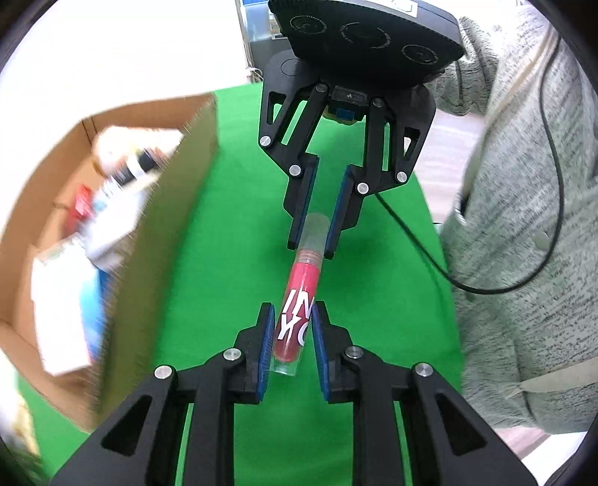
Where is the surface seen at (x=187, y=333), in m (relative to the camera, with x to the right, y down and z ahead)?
(-0.102, 0.079, 0.190)

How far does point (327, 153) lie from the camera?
0.301 metres

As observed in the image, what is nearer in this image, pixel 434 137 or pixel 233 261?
pixel 233 261

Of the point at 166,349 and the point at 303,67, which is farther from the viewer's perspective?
the point at 166,349

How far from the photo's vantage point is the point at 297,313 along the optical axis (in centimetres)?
12.5

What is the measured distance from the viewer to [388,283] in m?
0.208

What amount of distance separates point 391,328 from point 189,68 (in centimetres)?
163.6

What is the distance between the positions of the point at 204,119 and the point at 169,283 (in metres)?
0.192

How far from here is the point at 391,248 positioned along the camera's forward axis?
0.740ft

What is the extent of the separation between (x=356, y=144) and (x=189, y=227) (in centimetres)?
26.2

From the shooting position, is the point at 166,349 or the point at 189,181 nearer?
the point at 166,349

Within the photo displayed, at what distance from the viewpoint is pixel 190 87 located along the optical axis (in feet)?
3.520

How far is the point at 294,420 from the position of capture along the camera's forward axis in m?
0.151

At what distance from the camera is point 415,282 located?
0.676ft

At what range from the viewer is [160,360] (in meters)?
0.174

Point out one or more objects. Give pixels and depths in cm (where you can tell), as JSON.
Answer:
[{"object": "green cloth", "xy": [232, 224], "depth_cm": 24.9}, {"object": "slim tube", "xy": [301, 284], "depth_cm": 13.6}, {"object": "open cardboard box", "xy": [168, 224]}, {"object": "grey knit sweater", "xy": [523, 224]}]

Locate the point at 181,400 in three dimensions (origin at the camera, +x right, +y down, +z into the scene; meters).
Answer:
(-0.040, 0.053, 0.061)

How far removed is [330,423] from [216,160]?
13.84 inches
